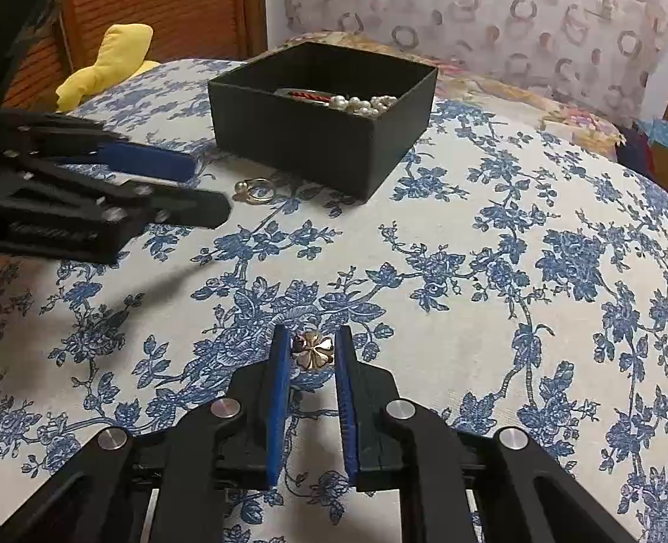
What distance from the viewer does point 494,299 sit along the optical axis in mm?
177

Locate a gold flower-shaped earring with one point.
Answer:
(311, 349)

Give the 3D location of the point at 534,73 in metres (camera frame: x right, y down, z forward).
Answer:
(1.114, -1.044, 1.571)

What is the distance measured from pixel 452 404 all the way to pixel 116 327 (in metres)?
0.16

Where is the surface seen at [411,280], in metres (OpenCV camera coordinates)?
(0.039, 0.005, 0.185)

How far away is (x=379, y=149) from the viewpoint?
0.670 feet

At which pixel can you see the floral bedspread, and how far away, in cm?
[523, 292], 18.1 cm

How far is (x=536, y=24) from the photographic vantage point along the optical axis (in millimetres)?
1372

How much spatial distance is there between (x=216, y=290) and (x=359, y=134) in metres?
0.11

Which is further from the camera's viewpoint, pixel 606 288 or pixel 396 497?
pixel 606 288

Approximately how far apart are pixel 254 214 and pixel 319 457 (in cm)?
14.3

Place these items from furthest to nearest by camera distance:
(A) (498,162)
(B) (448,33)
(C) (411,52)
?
(C) (411,52)
(B) (448,33)
(A) (498,162)

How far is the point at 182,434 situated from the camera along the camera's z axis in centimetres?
6.8

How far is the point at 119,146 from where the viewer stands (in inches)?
6.57

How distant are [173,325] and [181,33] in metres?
1.14

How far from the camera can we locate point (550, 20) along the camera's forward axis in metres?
1.32

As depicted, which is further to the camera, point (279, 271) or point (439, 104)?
point (439, 104)

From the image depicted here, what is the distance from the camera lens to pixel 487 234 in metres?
0.21

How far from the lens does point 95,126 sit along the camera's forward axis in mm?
164
